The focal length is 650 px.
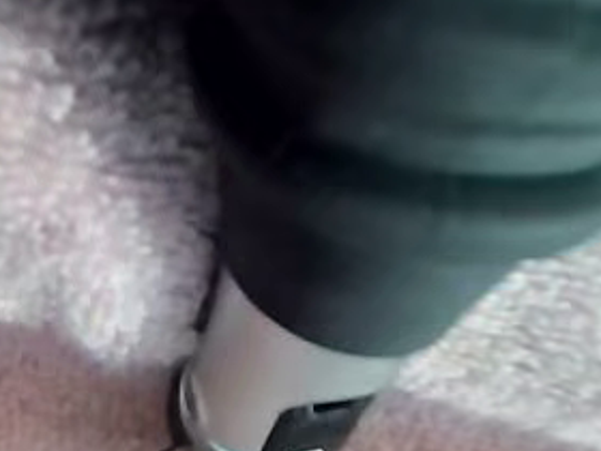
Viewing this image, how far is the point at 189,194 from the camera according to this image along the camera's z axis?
0.11 metres

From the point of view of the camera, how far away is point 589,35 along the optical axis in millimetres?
78

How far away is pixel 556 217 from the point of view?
9.5 cm

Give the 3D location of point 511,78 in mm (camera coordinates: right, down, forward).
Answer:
(24, -17, 80)

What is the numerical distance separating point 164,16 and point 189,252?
1.68 inches

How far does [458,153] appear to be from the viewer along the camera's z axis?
0.09 m

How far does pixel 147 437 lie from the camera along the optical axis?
129 mm

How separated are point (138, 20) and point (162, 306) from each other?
53mm

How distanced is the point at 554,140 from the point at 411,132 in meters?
0.02

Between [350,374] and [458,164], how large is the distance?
4.3cm

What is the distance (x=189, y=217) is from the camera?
0.381ft

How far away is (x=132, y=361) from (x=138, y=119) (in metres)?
0.05

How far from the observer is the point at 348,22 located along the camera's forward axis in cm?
7.7

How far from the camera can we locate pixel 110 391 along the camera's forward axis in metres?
0.13

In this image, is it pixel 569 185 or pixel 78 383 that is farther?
pixel 78 383

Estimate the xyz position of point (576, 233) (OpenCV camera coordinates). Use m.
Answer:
(0.036, 0.001, 0.097)

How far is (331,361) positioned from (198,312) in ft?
0.09

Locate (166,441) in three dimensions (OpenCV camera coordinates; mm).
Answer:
(-27, 43, 131)

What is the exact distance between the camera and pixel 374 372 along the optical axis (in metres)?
0.12

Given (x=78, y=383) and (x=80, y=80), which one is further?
(x=78, y=383)
